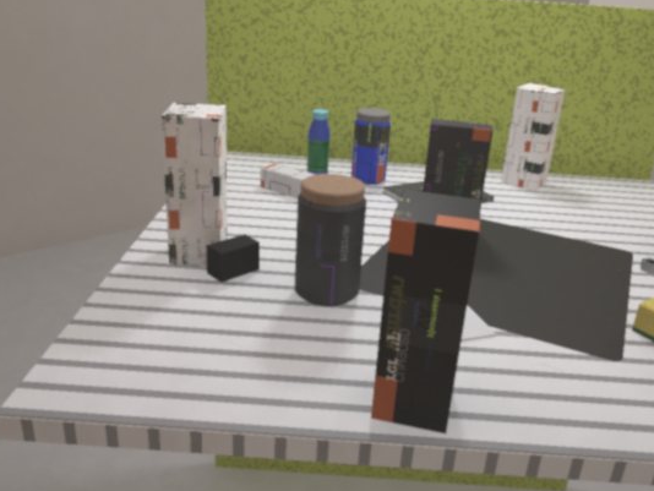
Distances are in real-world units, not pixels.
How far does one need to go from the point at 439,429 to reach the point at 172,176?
1.513ft

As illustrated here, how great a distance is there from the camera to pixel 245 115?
54.18 inches

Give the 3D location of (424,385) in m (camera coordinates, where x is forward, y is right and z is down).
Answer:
(0.567, 0.088, 0.126)

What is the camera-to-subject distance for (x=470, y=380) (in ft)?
2.166

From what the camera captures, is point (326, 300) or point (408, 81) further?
point (408, 81)

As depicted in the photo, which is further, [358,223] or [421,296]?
[358,223]

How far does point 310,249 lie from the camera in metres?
0.751

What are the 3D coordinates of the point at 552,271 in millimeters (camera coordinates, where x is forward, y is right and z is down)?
(909, 331, 38)

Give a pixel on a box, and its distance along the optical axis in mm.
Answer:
(195,180), 814 mm

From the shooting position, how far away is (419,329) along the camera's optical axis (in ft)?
1.789

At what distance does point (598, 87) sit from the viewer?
1311 mm

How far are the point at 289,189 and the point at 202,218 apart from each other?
0.315m

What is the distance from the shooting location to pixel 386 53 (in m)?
1.305

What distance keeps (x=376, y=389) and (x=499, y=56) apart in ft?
3.097

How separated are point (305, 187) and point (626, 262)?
53.9cm

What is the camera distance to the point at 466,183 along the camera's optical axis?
97.3cm

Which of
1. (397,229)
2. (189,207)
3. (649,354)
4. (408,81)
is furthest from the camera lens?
(408,81)

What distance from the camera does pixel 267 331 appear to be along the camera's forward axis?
0.726 metres
